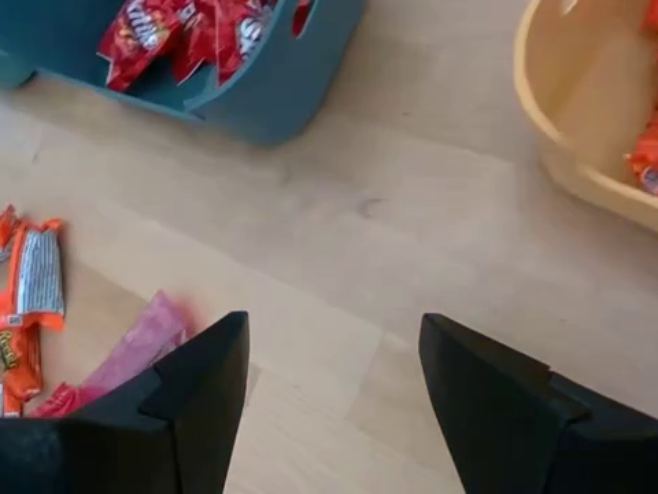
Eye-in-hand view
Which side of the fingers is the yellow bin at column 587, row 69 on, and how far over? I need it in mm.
114 millimetres right
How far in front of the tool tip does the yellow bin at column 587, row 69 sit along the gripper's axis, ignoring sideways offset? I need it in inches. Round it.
4 inches
